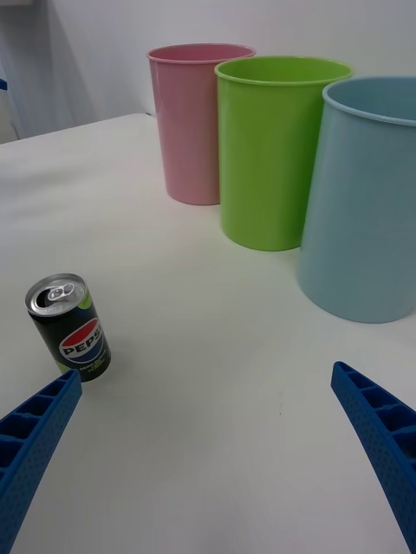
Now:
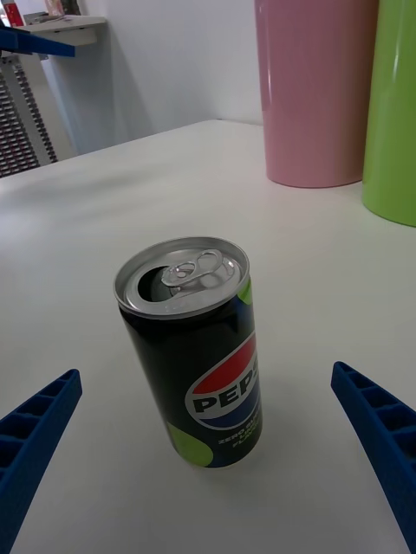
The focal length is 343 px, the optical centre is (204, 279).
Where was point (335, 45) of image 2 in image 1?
[199, 114]
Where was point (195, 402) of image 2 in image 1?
[64, 350]
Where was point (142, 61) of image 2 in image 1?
[77, 40]
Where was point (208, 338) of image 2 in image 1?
[65, 323]
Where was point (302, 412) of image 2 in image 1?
[131, 357]
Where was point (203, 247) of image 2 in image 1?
[70, 280]
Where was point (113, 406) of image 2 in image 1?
[31, 354]
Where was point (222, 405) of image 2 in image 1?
[77, 351]
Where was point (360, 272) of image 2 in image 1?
[194, 276]
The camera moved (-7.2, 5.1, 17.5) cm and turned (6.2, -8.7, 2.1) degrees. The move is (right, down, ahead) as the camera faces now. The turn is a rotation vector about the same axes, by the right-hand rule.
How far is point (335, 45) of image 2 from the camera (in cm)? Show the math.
Same point in image 1: (199, 114)
Lens distortion: too large to triangulate
Depth ≈ 34.5 cm
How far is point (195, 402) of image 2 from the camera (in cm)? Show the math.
Same point in image 1: (64, 350)
Lens distortion: small
Without the rotation = (64, 350) rotated by (-6.2, 8.7, -2.1) degrees = (122, 389)
Parallax in x = 122 - 195 = -73 px
Pixels from centre = 122 - 204 = -82 px
Depth = (focal length * move right - pixels from centre * move ahead) / parallax = (343 * (-7.2) - (-82) * 17.5) / (-73) = (-2469.6 - (-1435)) / (-73) = -1034.6 / (-73) = 14.2 cm
